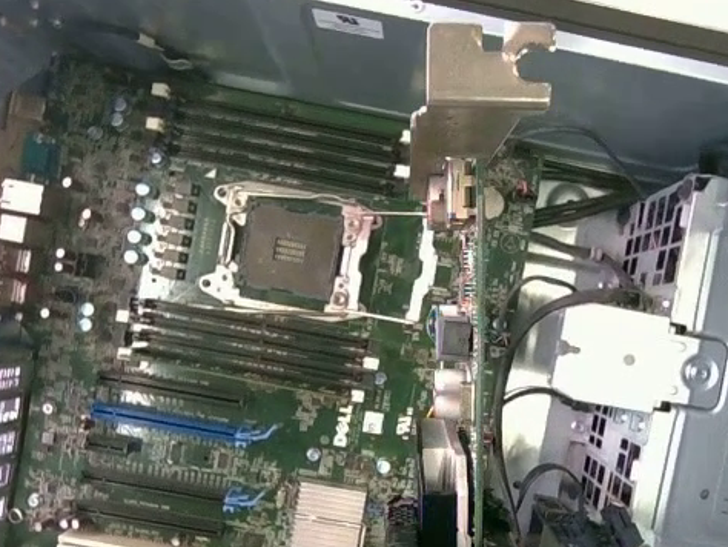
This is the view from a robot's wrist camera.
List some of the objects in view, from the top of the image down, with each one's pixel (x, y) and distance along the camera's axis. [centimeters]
1. black cable: [177, 60]; 34.1 cm
2. black cable: [553, 168]; 38.5 cm
3. black cable: [575, 211]; 38.9 cm
4. black cable: [595, 255]; 39.0 cm
5. black cable: [504, 366]; 36.9 cm

